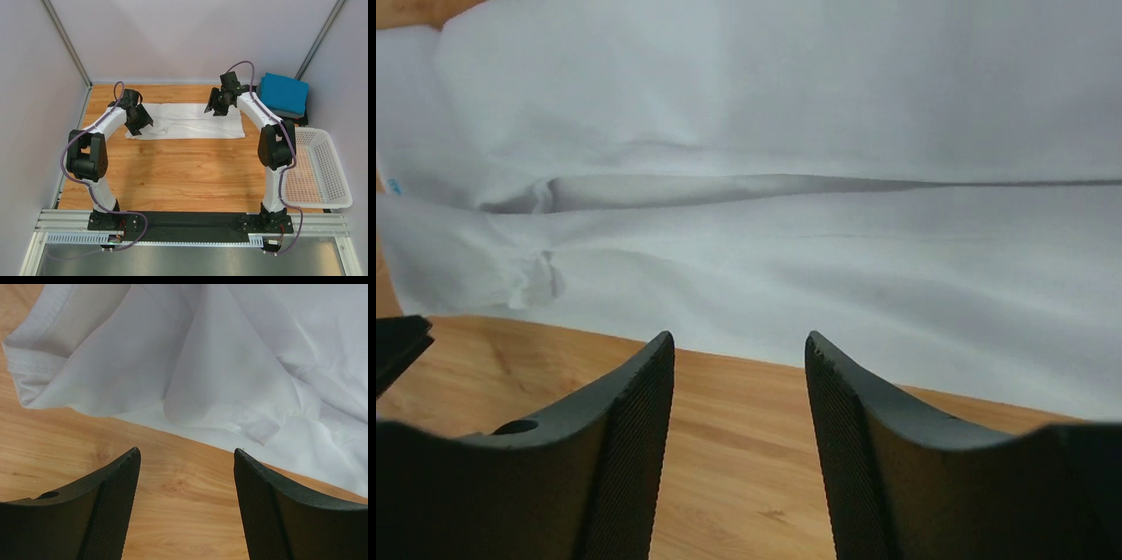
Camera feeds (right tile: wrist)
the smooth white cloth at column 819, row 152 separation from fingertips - 112 mm
